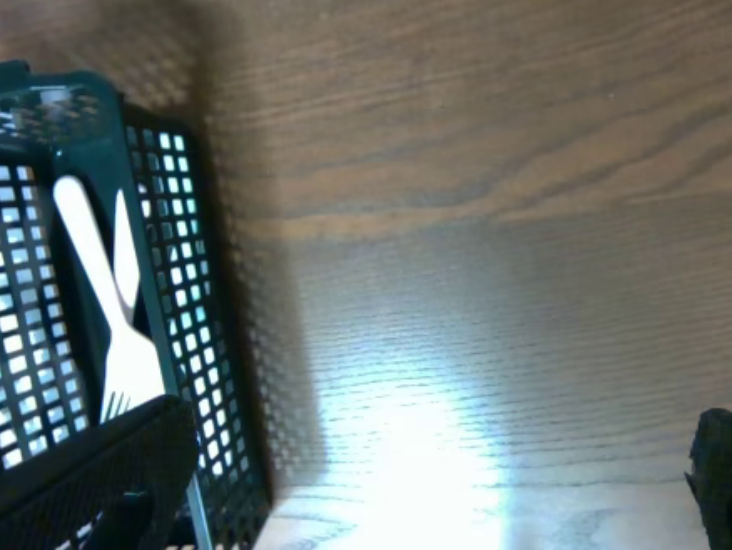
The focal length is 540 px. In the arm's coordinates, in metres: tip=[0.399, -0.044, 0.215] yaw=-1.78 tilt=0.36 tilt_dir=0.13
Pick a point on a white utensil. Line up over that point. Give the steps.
White utensil: pixel (134, 375)
Going straight down, the gripper lands at: (490, 274)
Gap right in the image ≈ -0.219 m
Gap up in the image ≈ -0.067 m
Image right, in the arm's axes = (cos(yaw), sin(yaw)) = (cos(-1.78), sin(-1.78)) = (-0.208, -0.978)
Image up, in the arm's axes = (-sin(yaw), cos(yaw)) = (0.978, -0.208)
Move = gap right × image right + gap up × image up = -0.219 × (-0.208, -0.978) + (-0.067) × (0.978, -0.208) = (-0.020, 0.228) m
Goal = tip + move = (0.399, -0.044) + (-0.020, 0.228) = (0.379, 0.184) m
Length of the move = √((-0.020)² + 0.228²) = 0.229 m
Lined up to begin with (within 0.02 m)? 0.229 ≥ 0.02, so no
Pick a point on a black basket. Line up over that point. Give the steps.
Black basket: pixel (15, 129)
Going straight down, the gripper lands at: (490, 274)
Gap right in the image ≈ -0.257 m
Gap up in the image ≈ 0.080 m
Image right, in the arm's axes = (cos(yaw), sin(yaw)) = (cos(-1.78), sin(-1.78)) = (-0.208, -0.978)
Image up, in the arm's axes = (-sin(yaw), cos(yaw)) = (0.978, -0.208)
Move = gap right × image right + gap up × image up = -0.257 × (-0.208, -0.978) + 0.080 × (0.978, -0.208) = (0.132, 0.235) m
Goal = tip + move = (0.399, -0.044) + (0.132, 0.235) = (0.531, 0.191) m
Length of the move = √(0.132² + 0.235²) = 0.270 m
Lined up to begin with (within 0.02 m)? 0.270 ≥ 0.02, so no
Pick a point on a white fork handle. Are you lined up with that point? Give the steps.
White fork handle: pixel (71, 198)
Going straight down, the gripper lands at: (490, 274)
Gap right in the image ≈ -0.263 m
Gap up in the image ≈ 0.043 m
Image right, in the arm's axes = (cos(yaw), sin(yaw)) = (cos(-1.78), sin(-1.78)) = (-0.208, -0.978)
Image up, in the arm's axes = (-sin(yaw), cos(yaw)) = (0.978, -0.208)
Move = gap right × image right + gap up × image up = -0.263 × (-0.208, -0.978) + 0.043 × (0.978, -0.208) = (0.097, 0.248) m
Goal = tip + move = (0.399, -0.044) + (0.097, 0.248) = (0.496, 0.204) m
Length of the move = √(0.097² + 0.248²) = 0.266 m
Lined up (within 0.02 m)? 0.266 ≥ 0.02, so no
